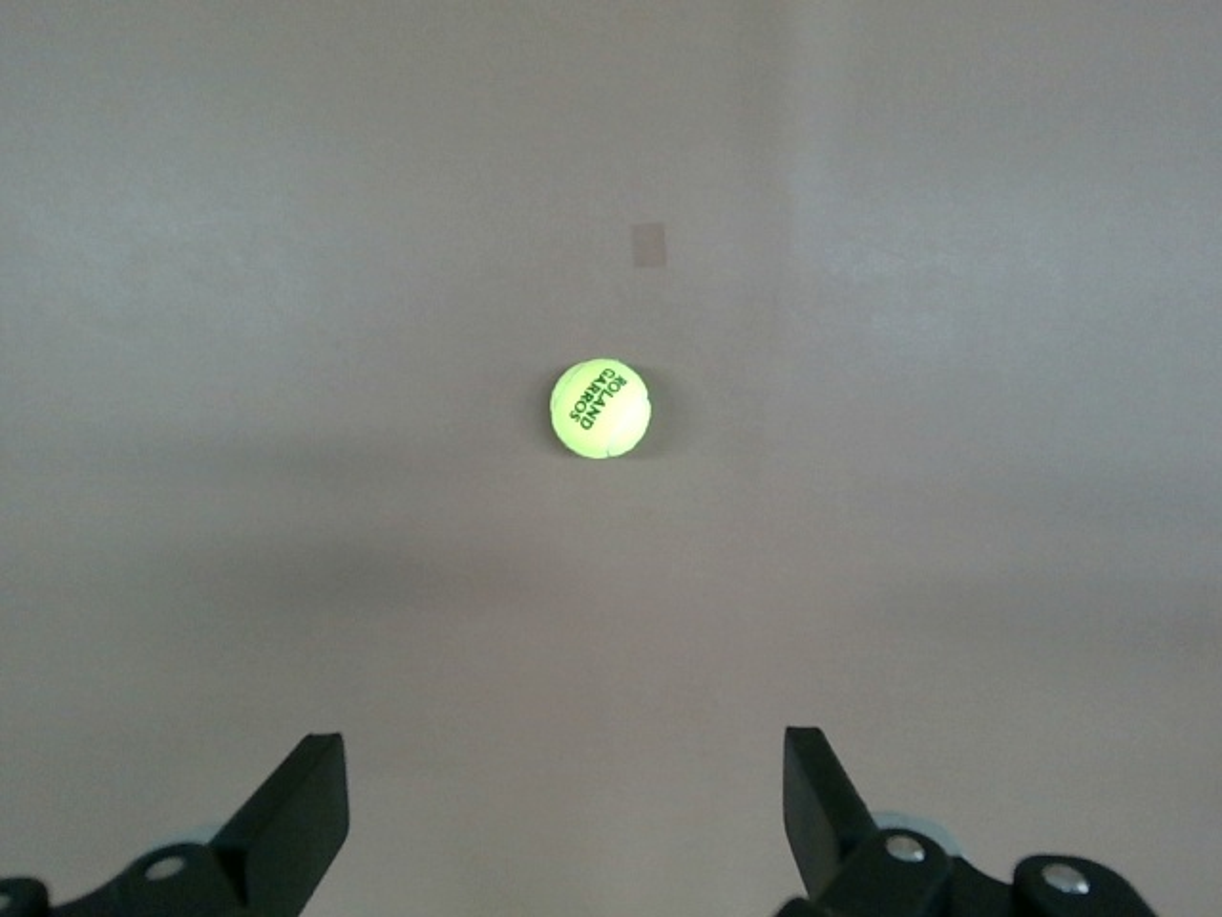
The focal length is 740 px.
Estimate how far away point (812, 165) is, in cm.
51.7
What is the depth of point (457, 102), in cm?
51.2
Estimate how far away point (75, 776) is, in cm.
59.0
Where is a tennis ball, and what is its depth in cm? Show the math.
Position in the image: (602, 411)
Endpoints: (548, 409), (652, 409)
Apparent size = 652 - 548 = 104 px
Actual size: about 6.9 cm
Distance from the camera = focal length * actual size / apparent size = 740 * 6.9 / 104 = 49.1 cm
